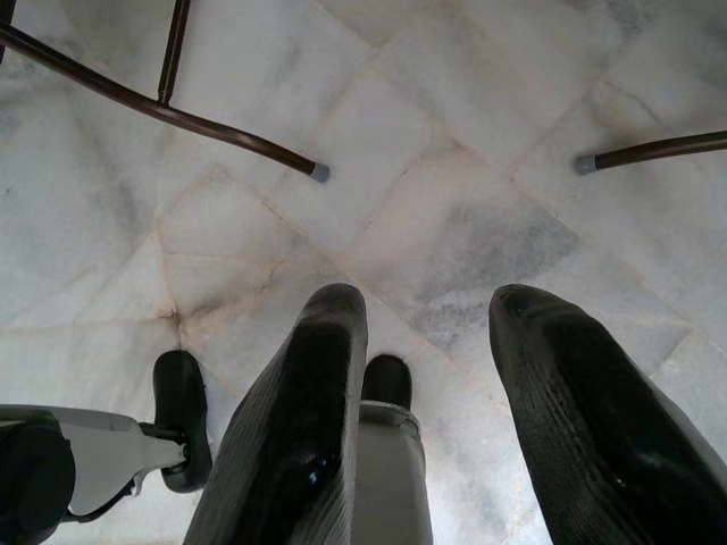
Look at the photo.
**I need to know which is nearer the camera, the spot at (x=48, y=426) or the spot at (x=608, y=298). Return JSON.**
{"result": "spot at (x=48, y=426)"}

**What distance separates the spot at (x=189, y=426) from the camera? I need it in centimetres. Return JSON.**
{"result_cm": 61.5}

**What's the distance from my viewpoint to the spot at (x=199, y=330)? I need it in centimetres. Return JSON.**
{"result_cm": 68.1}

**Could you estimate how far the spot at (x=241, y=254) is from the camera? I need it in centimetres. Return JSON.**
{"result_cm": 68.8}

**Looking at this photo, what's the depth of the spot at (x=582, y=183)? I need it in centimetres. Return JSON.**
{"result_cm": 65.1}

**Between the spot at (x=260, y=143) and the spot at (x=241, y=254), how far is it? I need it in centimetres. Return JSON.**
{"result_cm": 17.1}

**Camera-to-spot at (x=260, y=143) range? I need it in centimetres. Return JSON.**
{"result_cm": 61.4}

**Distance from the spot at (x=48, y=426) to the spot at (x=608, y=298)? I need it in centimetres. Return JSON.**
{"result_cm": 64.9}

